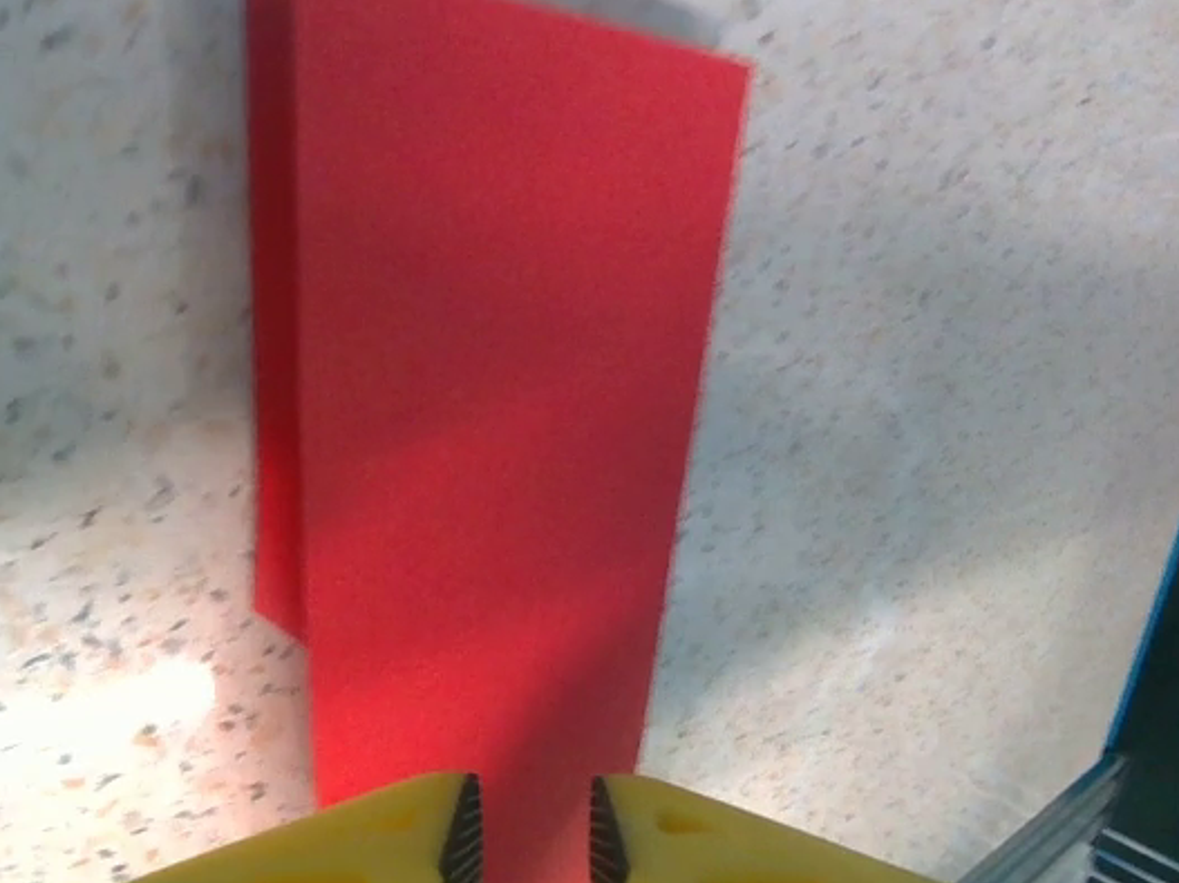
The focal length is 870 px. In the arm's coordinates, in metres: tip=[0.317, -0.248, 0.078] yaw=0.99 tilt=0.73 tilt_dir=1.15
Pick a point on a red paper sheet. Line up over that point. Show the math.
Red paper sheet: pixel (515, 166)
Spot straight below the gripper: (279, 608)
Error right in the image ~ 0.046 m
Error up in the image ~ 0.065 m
Image right, in the arm's axes = (cos(yaw), sin(yaw)) = (cos(0.99), sin(0.99)) = (0.549, 0.836)
Image up, in the arm's axes = (-sin(yaw), cos(yaw)) = (-0.836, 0.549)
Move = error right * image right + error up * image up = 0.046 * (0.549, 0.836) + 0.065 * (-0.836, 0.549) = (-0.029, 0.074) m
Target = tip + move = (0.317, -0.248) + (-0.029, 0.074) = (0.288, -0.174) m
Distance to move = sqrt((-0.029)**2 + 0.074**2) = 0.079 m
Lined up before the move (within 0.02 m)? 0.079 >= 0.02, so no
